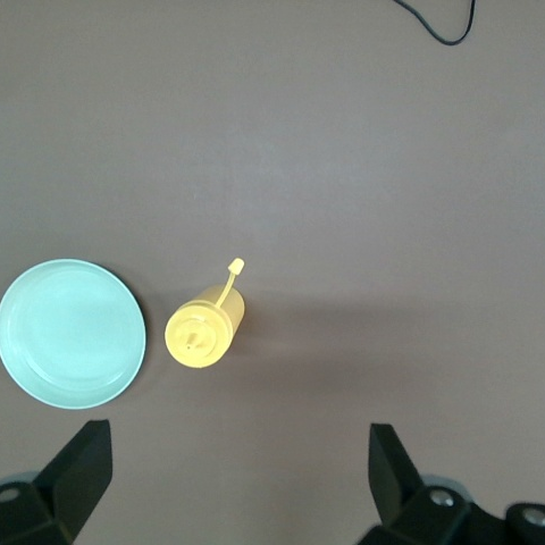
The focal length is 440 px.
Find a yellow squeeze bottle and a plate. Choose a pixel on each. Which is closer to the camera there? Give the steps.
Yellow squeeze bottle: at (200, 329), depth ≈ 41.2 cm
Plate: at (69, 323), depth ≈ 58.3 cm
Comparison: 41.2 < 58.3
Closer to the camera: yellow squeeze bottle
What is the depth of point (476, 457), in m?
0.593
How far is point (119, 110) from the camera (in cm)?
56.2
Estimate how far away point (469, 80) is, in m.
0.547
